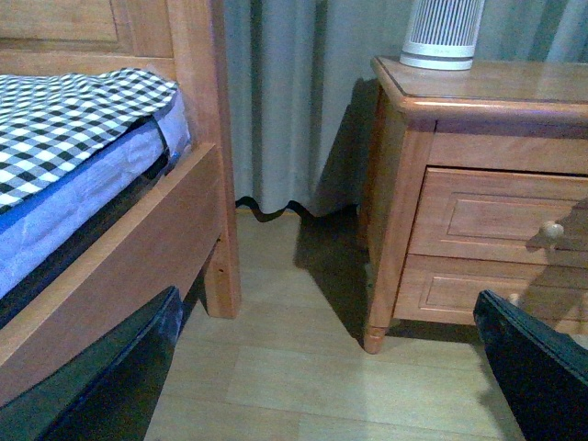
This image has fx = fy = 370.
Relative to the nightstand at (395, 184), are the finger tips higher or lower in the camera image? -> lower
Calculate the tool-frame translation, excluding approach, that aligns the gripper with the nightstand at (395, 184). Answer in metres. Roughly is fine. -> 0.13 right, 0.13 down
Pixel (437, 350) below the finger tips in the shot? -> yes
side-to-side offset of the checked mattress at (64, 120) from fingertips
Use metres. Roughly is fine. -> 0.22 left
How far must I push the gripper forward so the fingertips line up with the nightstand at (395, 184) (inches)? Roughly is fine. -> 15
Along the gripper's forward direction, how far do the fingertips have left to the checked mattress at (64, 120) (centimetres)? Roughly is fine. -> 26
